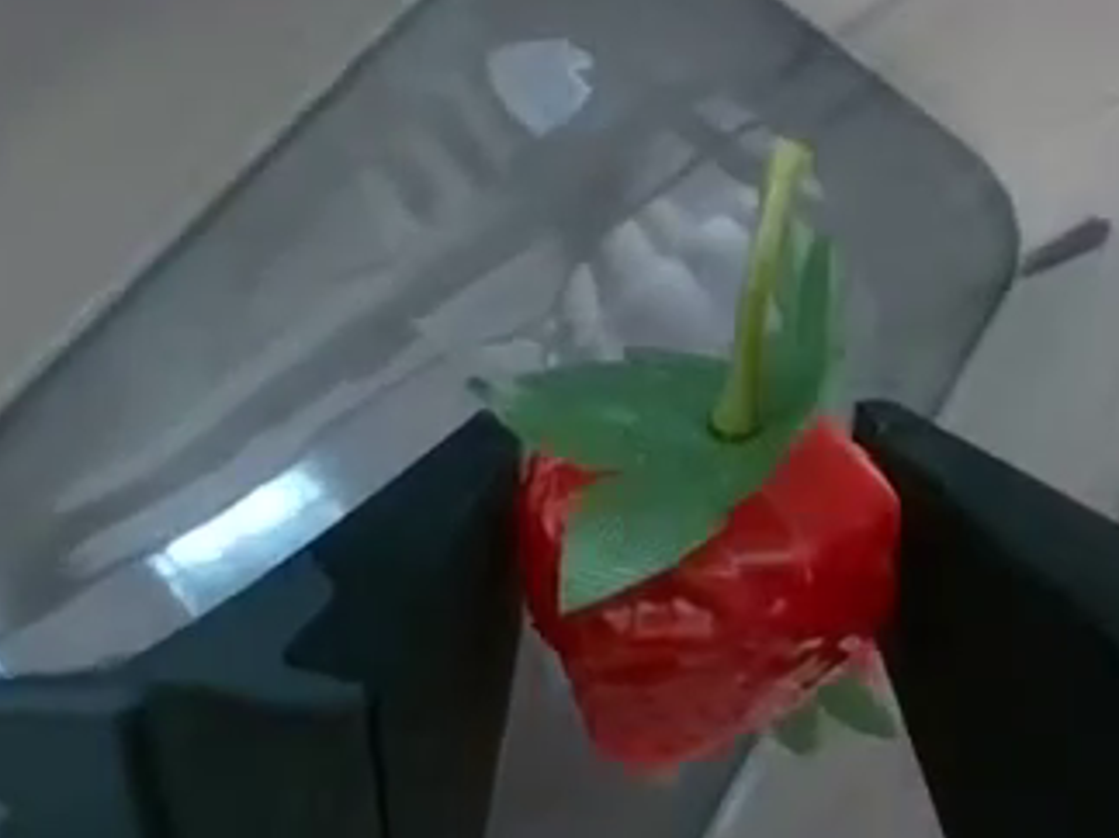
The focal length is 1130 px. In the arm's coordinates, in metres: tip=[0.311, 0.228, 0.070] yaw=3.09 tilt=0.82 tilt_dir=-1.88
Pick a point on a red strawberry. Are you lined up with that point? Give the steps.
Red strawberry: at (718, 559)
Going straight down, the gripper lands at: (683, 456)
Error right in the picture: about -0.004 m
Error up in the picture: about -0.013 m
Picture right, in the arm's axes = (cos(yaw), sin(yaw)) = (cos(3.09), sin(3.09)) = (-0.999, 0.052)
Picture up, in the arm's axes = (-sin(yaw), cos(yaw)) = (-0.052, -0.999)
Move = error right * picture right + error up * picture up = -0.004 * (-0.999, 0.052) + (-0.013) * (-0.052, -0.999) = (0.005, 0.013) m
Target = tip + move = (0.311, 0.228) + (0.005, 0.013) = (0.316, 0.241) m
Distance to move = sqrt(0.005^2 + 0.013^2) = 0.014 m
Lined up (within 0.02 m)? 0.014 < 0.02, so yes
